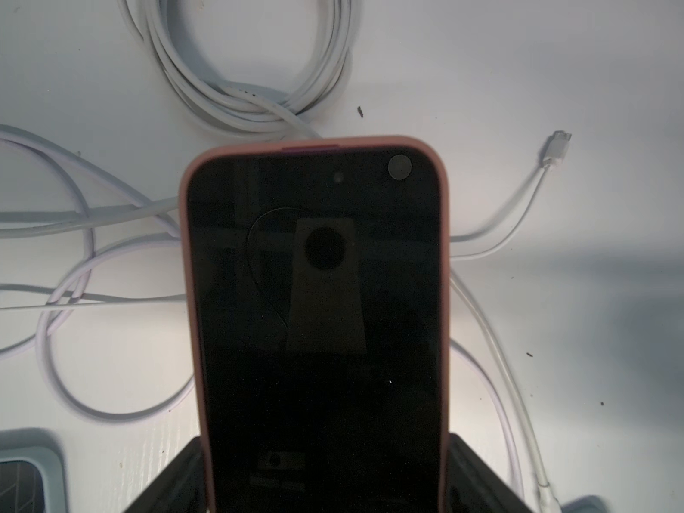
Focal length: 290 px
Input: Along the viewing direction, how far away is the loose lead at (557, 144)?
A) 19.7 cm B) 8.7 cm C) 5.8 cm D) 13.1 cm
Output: A) 19.7 cm
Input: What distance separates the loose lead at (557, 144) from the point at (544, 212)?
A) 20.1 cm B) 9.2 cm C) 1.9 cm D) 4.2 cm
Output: D) 4.2 cm
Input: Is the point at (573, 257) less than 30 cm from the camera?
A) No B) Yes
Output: B) Yes
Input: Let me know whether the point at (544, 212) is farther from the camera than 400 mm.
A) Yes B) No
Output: B) No
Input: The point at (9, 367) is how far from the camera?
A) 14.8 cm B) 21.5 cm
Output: A) 14.8 cm
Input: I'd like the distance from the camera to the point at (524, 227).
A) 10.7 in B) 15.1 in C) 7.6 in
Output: C) 7.6 in
